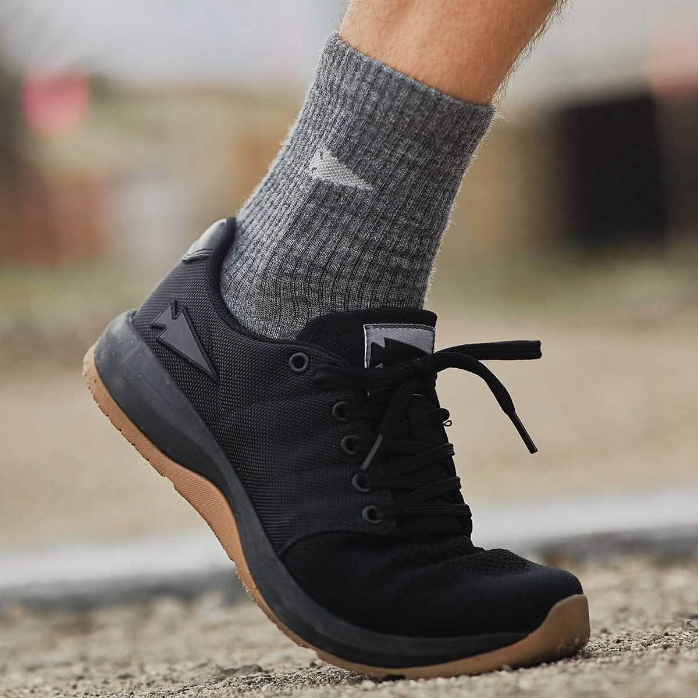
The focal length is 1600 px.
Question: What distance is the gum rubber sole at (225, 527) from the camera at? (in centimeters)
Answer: 80 cm

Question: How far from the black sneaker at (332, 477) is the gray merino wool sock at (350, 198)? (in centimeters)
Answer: 14 cm

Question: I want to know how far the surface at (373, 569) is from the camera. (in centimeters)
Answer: 76 cm

